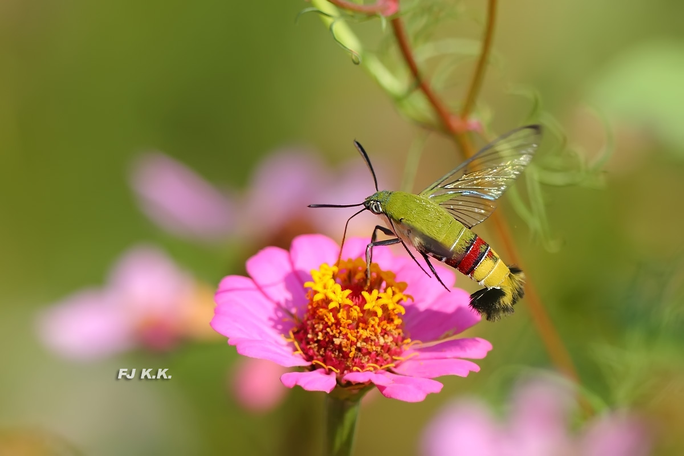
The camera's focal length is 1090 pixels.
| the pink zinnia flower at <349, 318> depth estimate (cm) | 19.9 |
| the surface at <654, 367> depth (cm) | 25.9 |
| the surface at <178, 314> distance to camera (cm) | 27.9 |
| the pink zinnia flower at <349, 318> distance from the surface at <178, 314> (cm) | 9.1 |
